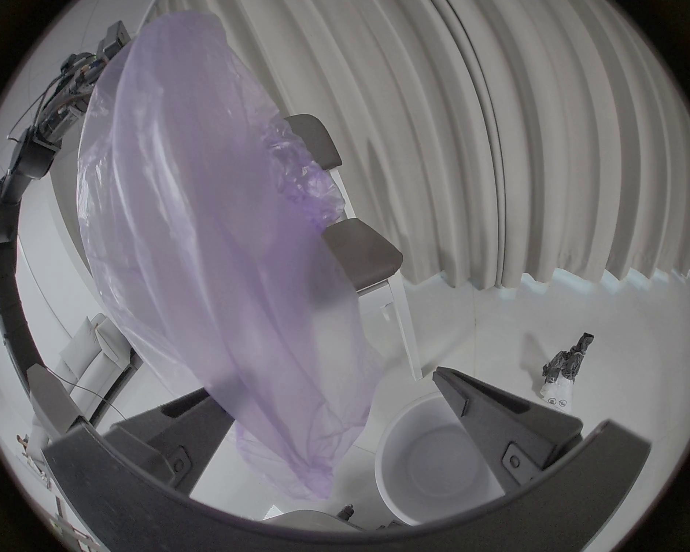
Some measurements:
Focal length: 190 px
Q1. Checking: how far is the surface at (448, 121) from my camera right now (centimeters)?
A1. 45.6 cm.

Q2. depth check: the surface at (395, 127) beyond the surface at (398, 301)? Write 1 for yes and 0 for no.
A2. 1

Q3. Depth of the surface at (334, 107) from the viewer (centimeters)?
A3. 59.6 cm.

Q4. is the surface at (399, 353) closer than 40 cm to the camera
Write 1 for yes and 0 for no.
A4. 0

